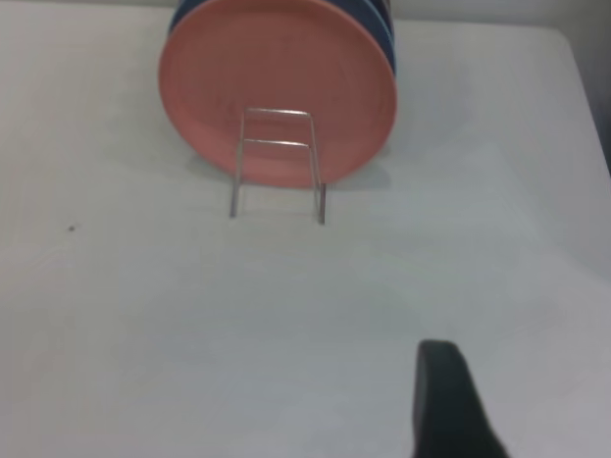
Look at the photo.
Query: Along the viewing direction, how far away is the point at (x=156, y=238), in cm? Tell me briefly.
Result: The z-distance from the camera to the point at (x=156, y=238) is 54.3 cm.
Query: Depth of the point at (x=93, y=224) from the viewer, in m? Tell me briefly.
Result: The distance between the lens and the point at (x=93, y=224) is 0.550 m.
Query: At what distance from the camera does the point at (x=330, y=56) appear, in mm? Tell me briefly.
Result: Along the camera's viewing axis, the point at (x=330, y=56) is 484 mm out.
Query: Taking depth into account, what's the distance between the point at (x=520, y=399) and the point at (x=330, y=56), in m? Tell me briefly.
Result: The straight-line distance between the point at (x=520, y=399) and the point at (x=330, y=56) is 0.310 m.
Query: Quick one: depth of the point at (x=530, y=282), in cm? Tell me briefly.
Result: Measured from the camera, the point at (x=530, y=282) is 52.7 cm away.
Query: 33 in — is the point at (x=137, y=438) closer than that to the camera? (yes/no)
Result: yes
